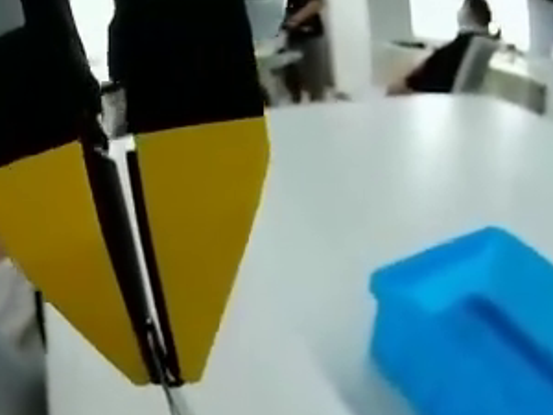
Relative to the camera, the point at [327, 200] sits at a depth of 396mm.
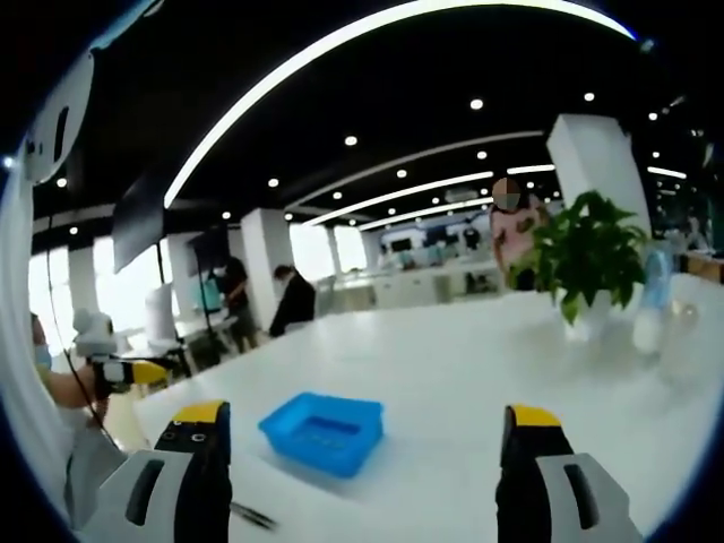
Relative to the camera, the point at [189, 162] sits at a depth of 1690mm.
